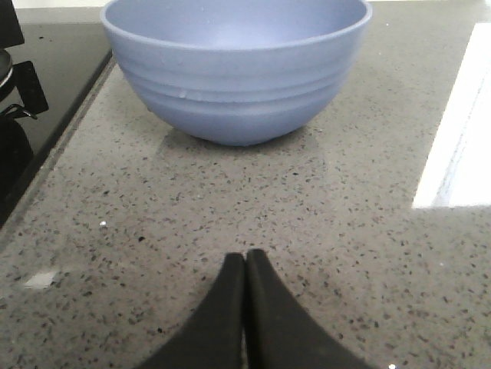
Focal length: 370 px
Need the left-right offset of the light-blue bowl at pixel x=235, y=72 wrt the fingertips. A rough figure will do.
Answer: 5 millimetres to the left.
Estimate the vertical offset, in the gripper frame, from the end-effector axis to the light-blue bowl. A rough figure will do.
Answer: 55 millimetres up.
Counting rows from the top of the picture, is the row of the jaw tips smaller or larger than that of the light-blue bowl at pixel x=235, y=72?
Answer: Larger.
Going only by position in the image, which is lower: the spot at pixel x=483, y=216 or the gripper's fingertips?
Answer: The gripper's fingertips.
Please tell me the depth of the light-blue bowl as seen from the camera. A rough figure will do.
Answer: 170 millimetres.
